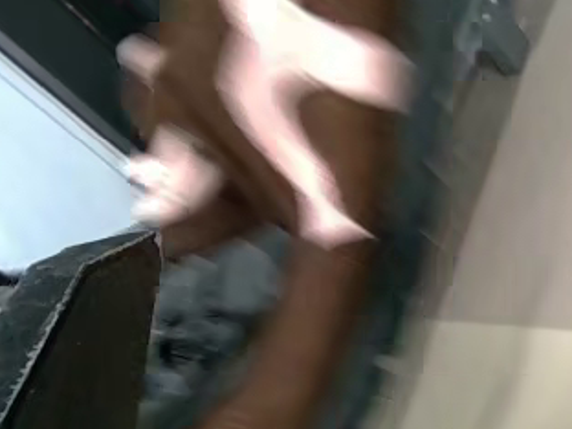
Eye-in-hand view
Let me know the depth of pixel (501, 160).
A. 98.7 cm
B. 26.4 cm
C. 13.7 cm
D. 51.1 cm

D.

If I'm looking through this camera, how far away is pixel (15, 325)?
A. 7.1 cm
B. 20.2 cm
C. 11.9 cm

A.

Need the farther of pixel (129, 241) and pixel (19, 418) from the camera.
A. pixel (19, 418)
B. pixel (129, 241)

B.

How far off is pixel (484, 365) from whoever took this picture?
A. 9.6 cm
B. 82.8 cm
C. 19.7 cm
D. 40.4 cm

D.

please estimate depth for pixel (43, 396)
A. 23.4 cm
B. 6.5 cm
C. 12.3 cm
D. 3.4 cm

B.

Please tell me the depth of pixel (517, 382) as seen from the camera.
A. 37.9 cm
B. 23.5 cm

A.

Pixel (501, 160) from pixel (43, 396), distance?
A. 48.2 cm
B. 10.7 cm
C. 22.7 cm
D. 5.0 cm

A.

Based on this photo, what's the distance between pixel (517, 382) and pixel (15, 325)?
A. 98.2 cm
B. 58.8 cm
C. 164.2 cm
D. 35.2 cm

D.

